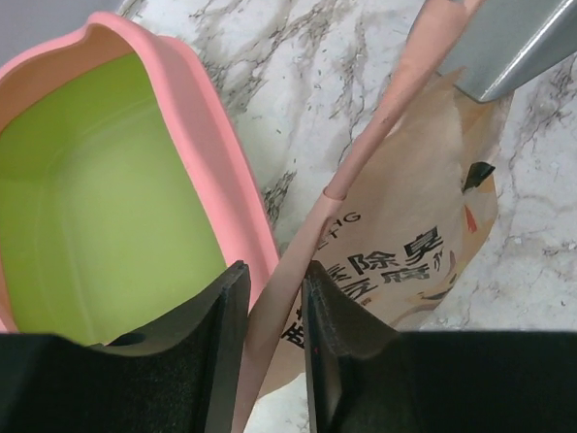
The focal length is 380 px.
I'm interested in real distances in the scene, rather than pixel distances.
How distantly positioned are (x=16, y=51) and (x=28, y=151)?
0.14 m

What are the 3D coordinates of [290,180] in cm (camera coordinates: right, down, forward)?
(0.2, -4.0, 42.3)

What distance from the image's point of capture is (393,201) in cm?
16.2

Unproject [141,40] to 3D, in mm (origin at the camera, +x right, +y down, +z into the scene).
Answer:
(-125, -149, 323)

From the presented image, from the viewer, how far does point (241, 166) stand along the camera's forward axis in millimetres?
348

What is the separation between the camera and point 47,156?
0.47m

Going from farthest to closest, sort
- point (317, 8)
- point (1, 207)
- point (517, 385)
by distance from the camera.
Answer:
1. point (317, 8)
2. point (1, 207)
3. point (517, 385)

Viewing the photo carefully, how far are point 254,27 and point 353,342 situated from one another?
1.577ft

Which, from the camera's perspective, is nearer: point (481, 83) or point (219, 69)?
point (481, 83)

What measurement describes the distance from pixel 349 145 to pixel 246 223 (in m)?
0.16

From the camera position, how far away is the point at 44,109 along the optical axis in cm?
43.1

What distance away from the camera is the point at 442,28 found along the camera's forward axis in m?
0.10

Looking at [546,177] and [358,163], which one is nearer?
[358,163]

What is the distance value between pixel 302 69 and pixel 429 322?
1.021ft

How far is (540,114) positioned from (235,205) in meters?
0.32

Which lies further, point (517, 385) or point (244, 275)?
point (244, 275)

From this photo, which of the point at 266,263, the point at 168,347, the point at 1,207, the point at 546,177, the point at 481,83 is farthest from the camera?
the point at 1,207

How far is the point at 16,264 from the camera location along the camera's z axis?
0.40 meters

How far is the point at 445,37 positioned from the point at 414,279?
0.14 m

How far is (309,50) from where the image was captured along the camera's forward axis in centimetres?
44.9

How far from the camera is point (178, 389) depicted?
6.0 cm

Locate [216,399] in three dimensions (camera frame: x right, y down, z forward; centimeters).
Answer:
(-1.7, 4.2, 8.7)

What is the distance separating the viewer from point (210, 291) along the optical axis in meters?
0.11
